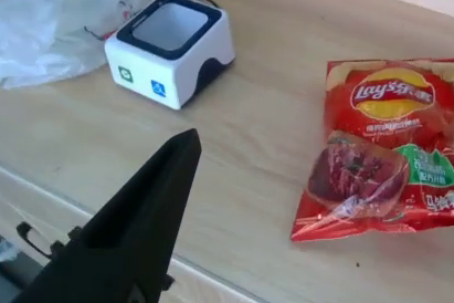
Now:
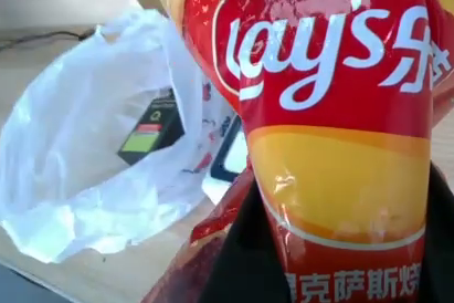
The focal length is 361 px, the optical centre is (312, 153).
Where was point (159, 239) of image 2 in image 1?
[37, 90]
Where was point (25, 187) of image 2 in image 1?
out of view
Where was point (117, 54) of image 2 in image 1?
out of view
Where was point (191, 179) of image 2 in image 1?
[93, 44]
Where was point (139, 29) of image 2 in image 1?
out of view
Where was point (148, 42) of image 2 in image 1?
out of view
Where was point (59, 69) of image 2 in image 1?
out of view
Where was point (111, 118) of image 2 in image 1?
out of view
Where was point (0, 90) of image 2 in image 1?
out of view
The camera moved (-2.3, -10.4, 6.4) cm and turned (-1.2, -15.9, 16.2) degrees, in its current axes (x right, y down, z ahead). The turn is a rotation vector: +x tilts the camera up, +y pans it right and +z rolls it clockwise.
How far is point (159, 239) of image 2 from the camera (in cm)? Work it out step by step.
Same point in image 1: (37, 90)
Lens distortion: small
Without the rotation = (37, 90) rotated by (1.2, 15.9, -16.2) degrees = (163, 147)
Shift in y = 147 - 239 = -92 px
Pixels from centre = 147 - 153 = -6 px
Depth = (focal length · move down - pixels from centre · move ahead) / shift = (361 · (-10.4) - (-6) · 6.4) / (-92) = (-3754.4 - (-38.4)) / (-92) = -3716 / (-92) = 40.4 cm
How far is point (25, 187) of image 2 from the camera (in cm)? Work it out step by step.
Same point in image 1: out of view, so can't triangulate
Estimated depth ≈ 42.0 cm
